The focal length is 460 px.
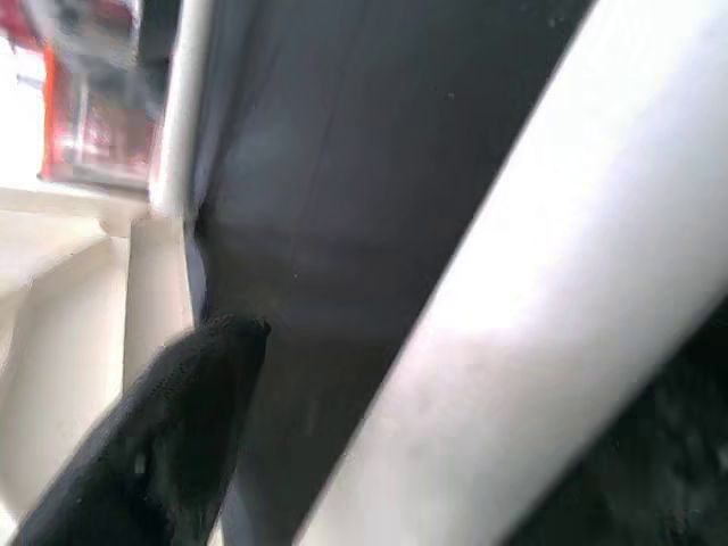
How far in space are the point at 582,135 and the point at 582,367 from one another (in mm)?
31

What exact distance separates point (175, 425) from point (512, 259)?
0.176 ft

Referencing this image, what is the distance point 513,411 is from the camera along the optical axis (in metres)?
0.070

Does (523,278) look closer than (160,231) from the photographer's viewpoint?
Yes

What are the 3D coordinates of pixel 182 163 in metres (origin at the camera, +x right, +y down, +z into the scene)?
(-0.222, -0.128, 0.561)

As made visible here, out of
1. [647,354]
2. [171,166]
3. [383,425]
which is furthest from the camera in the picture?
[171,166]

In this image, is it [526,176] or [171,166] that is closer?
[526,176]

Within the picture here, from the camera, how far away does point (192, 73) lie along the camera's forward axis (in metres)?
0.552

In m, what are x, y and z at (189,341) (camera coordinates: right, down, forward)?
(-0.031, 0.013, 0.081)

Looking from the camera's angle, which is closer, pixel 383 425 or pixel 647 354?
pixel 647 354

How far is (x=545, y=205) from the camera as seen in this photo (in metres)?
0.064

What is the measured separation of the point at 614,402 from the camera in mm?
60

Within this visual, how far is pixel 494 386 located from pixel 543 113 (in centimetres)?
4.1

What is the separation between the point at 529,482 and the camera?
0.072 m

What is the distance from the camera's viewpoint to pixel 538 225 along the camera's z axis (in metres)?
0.065

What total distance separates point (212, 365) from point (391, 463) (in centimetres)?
3.4

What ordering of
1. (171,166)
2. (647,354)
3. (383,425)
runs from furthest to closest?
1. (171,166)
2. (383,425)
3. (647,354)

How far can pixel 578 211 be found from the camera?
60 mm

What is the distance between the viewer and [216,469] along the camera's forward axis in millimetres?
72

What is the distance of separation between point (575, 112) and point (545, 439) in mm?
48

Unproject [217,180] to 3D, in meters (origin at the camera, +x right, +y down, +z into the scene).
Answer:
(-0.151, -0.090, 0.474)

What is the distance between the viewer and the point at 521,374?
6.6 centimetres

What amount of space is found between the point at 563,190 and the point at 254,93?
1.195ft
